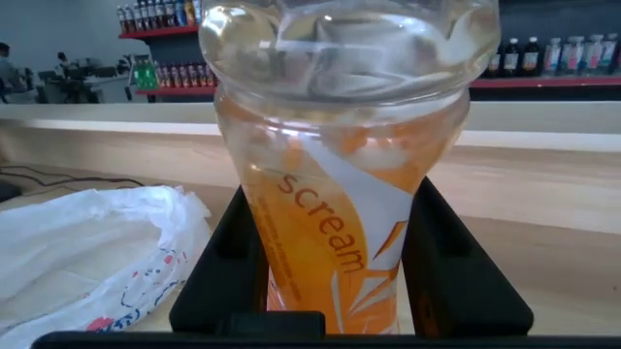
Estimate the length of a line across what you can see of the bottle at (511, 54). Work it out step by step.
True size ≈ 19.3 cm
Edge pixels: (509, 77), (513, 38)
Apparent size = sqrt((513 - 509)^2 + (77 - 38)^2) = 39 px
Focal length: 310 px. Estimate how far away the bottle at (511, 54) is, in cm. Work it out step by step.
Depth = focal length * true size / apparent size = 310 * 19.3 / 39 = 153.4 cm
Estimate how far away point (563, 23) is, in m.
1.453
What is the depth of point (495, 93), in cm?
158.7
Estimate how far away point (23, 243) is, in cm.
40.9
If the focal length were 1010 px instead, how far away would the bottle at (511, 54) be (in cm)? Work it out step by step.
Depth = focal length * true size / apparent size = 1010 * 19.3 / 39 = 499.8 cm
